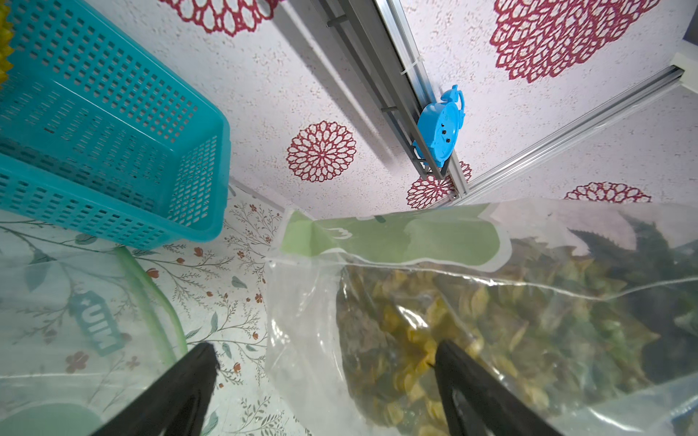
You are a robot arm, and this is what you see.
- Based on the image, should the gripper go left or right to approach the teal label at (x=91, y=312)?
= left
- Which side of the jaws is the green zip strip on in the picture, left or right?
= left
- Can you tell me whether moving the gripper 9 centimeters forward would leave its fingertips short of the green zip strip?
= Yes
